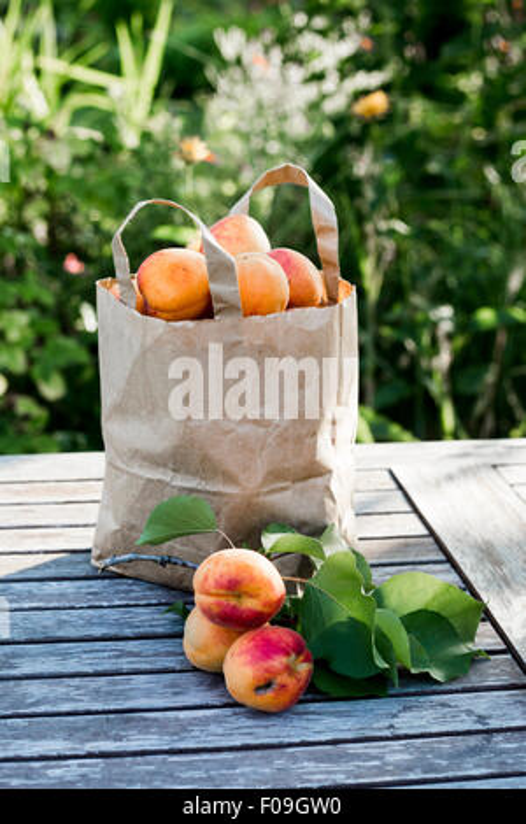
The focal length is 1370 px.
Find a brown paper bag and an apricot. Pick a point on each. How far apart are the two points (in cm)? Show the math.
Brown paper bag: at (227, 407), depth ≈ 82.5 cm
Apricot: at (239, 589), depth ≈ 75.4 cm
Gap in the image plane ≈ 10.1 cm
Depth gap = 82.5 - 75.4 = 7.1 cm
Distance = √(gap in the image plane² + depth gap²) = √(10.1² + 7.1²) = 12.3 cm
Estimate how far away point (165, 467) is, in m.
0.853
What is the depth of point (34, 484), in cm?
102.9
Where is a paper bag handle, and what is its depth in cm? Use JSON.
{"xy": [318, 218], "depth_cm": 84.8}
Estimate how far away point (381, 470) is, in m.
1.061
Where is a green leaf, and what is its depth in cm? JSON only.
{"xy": [432, 600], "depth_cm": 79.4}
